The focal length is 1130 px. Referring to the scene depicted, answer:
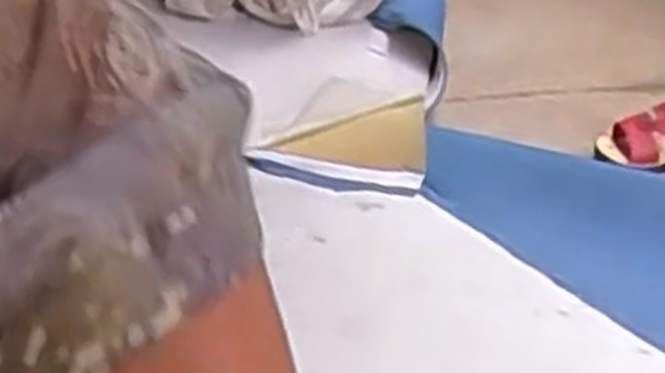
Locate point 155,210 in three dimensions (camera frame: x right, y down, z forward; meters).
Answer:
(-0.042, 0.006, 0.272)

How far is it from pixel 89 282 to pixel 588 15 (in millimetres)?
1774

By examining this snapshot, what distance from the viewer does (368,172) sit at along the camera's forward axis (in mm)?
1484

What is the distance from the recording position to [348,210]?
1.407 metres

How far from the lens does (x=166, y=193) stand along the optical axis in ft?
0.894

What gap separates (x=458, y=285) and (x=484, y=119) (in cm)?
43.9

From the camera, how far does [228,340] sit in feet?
0.904

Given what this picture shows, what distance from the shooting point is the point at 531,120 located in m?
1.640

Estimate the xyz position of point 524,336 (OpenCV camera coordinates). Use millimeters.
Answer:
(210, 165, 1240)

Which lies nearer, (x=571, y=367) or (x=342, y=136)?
(x=571, y=367)

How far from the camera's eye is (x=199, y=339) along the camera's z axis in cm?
27.0

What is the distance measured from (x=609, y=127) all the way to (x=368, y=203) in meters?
0.405

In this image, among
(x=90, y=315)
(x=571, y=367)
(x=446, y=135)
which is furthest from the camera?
(x=446, y=135)

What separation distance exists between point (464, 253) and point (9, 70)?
1105 mm

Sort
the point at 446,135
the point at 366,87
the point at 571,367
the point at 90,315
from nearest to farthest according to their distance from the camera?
the point at 90,315 → the point at 571,367 → the point at 446,135 → the point at 366,87

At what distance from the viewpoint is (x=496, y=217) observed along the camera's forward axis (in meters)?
1.401

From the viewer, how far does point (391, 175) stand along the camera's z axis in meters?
1.475

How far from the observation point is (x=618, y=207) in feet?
4.437

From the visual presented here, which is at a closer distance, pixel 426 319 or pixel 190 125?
pixel 190 125

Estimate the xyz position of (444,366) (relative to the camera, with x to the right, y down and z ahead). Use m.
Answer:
(0.118, 0.191, 1.202)

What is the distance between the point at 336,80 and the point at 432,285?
52.1 cm

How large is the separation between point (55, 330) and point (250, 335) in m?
0.046
